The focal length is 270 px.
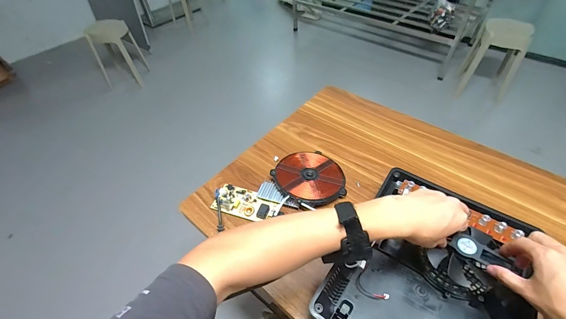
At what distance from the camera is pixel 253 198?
0.611 meters

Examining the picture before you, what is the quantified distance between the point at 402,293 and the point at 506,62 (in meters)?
2.317

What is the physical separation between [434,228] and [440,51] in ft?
7.670

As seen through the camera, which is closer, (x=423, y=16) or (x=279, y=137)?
(x=279, y=137)

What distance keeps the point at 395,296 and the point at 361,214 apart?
0.214m

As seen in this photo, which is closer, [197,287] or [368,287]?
[197,287]

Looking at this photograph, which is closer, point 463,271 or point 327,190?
point 463,271

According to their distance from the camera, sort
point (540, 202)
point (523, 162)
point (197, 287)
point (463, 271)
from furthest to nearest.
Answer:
point (523, 162), point (540, 202), point (463, 271), point (197, 287)

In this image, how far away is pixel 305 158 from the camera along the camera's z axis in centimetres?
66.2

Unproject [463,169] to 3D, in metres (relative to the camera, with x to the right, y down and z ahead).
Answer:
(0.419, 0.024, 0.633)

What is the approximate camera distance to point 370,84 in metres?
2.668

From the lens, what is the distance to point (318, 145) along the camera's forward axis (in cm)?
71.6

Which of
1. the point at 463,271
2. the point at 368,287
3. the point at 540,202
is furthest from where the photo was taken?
the point at 540,202

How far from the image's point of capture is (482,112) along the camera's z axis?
2.083 m

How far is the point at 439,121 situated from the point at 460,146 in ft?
5.946

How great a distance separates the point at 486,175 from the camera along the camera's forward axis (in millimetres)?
623

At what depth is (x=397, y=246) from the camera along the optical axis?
50.1 cm

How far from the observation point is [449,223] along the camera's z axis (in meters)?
0.355

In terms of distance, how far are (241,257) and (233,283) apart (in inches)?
1.27

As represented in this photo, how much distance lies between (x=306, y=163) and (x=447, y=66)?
202.3cm

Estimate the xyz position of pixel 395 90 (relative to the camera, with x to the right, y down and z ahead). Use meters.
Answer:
(1.045, -0.643, 2.544)

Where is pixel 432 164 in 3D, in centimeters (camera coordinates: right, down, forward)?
(35.3, 1.2, 64.6)

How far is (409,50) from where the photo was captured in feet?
7.800
